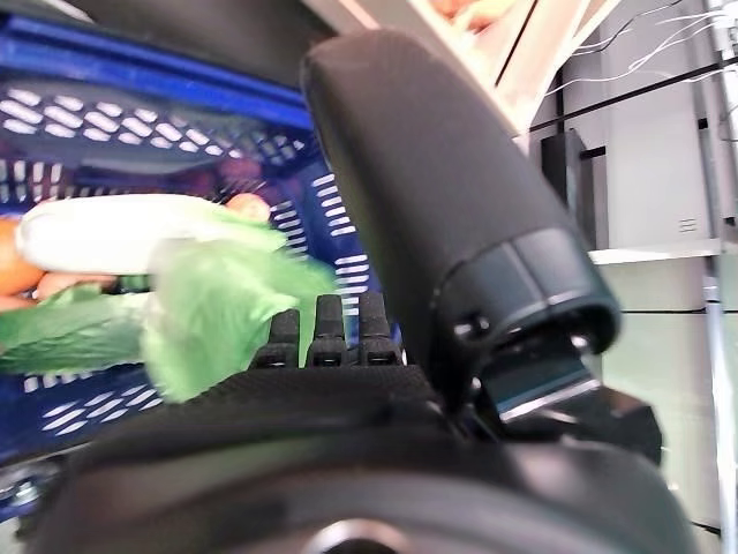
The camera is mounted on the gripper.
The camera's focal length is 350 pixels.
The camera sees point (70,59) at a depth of 20.7 cm.
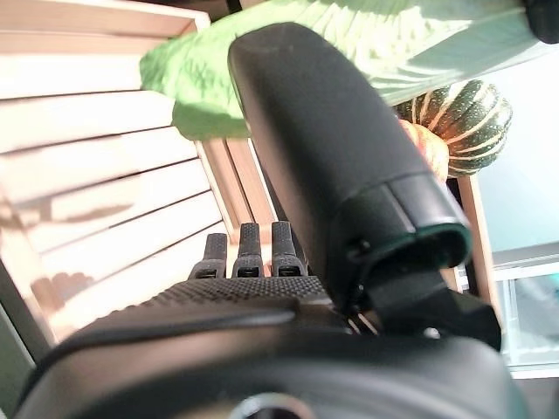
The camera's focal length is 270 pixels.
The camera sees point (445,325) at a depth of 5.3 cm.
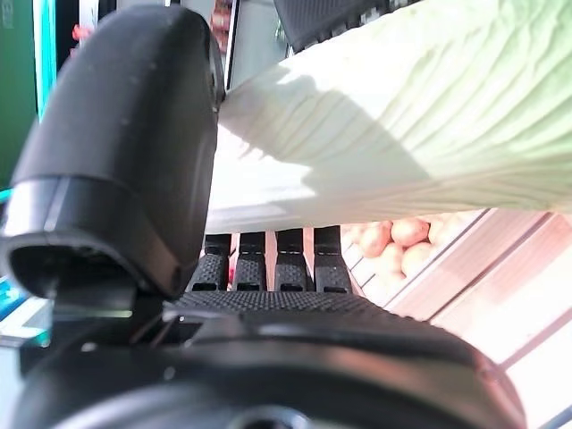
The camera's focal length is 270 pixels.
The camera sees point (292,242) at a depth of 11.7 cm.
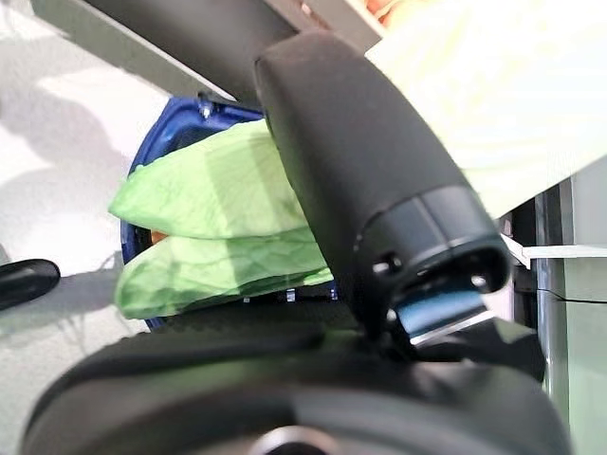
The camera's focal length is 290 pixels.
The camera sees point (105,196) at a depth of 41.6 cm.
